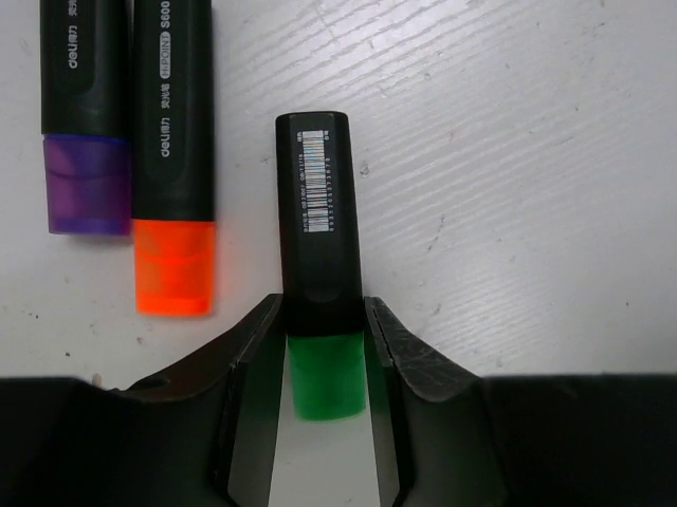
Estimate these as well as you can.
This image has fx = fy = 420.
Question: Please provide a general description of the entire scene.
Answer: Three black-bodied markers with purple, orange and green ends lie on a pale, scuffed surface. The purple and orange ones are side by side at the upper left, while the green one, which bears a barcode, is near the centre. Dark gripper parts occupy the lower edge of the view.

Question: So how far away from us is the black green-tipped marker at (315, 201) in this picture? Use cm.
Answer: 13.3 cm

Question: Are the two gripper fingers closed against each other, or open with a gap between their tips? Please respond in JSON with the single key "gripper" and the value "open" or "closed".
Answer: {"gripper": "open"}

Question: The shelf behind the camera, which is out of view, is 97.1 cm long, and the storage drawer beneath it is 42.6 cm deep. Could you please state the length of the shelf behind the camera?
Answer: 97.1 cm

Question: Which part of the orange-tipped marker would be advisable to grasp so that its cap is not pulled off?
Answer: Its black body.

